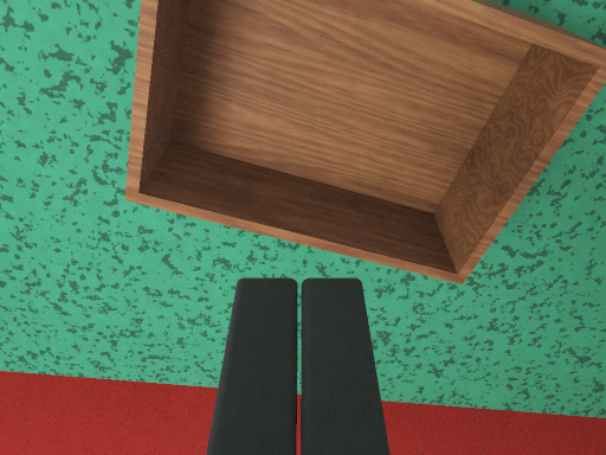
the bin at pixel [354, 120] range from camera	25.6 cm
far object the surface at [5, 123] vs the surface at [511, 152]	the surface at [5, 123]
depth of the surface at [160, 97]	21.1 cm
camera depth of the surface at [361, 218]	26.1 cm
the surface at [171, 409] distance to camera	62.3 cm
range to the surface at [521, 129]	22.0 cm
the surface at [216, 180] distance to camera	24.6 cm
